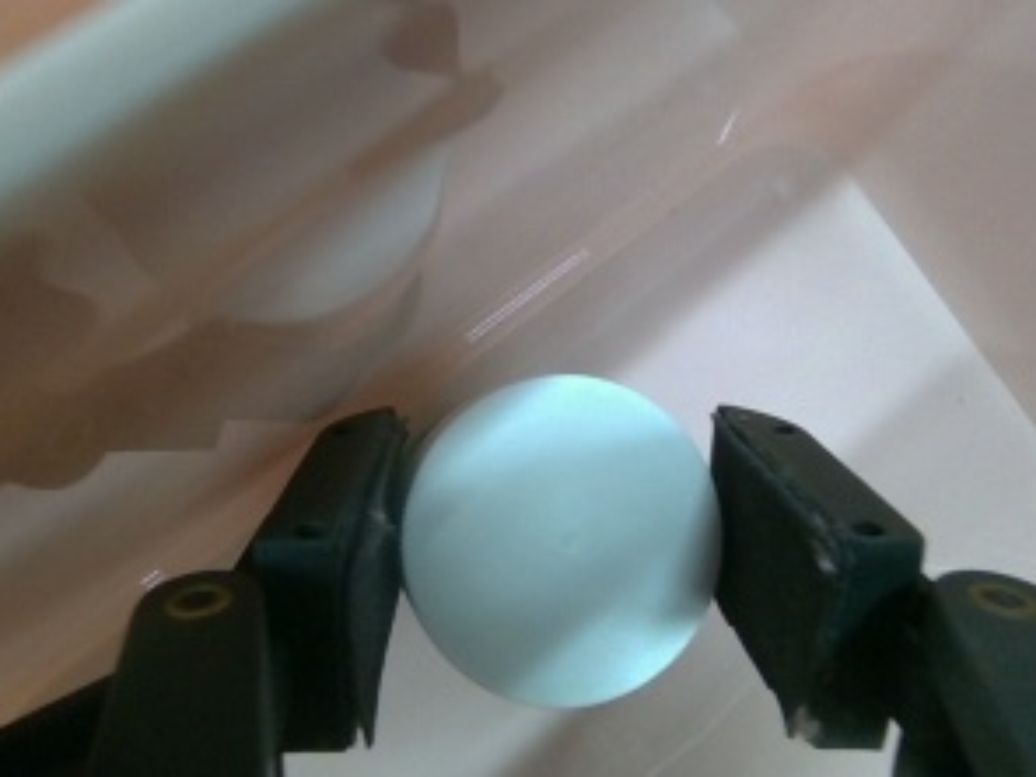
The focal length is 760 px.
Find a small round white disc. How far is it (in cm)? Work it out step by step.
Position in the image: (561, 512)
Endpoints: (561, 376), (561, 705)
Apparent size = 705 - 376 = 329 px
Physical size ≈ 3.3 cm
Depth = focal length * physical size / apparent size = 760 * 3.3 / 329 = 7.6 cm
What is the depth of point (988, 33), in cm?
12.1
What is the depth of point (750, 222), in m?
0.155
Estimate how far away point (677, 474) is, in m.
0.079
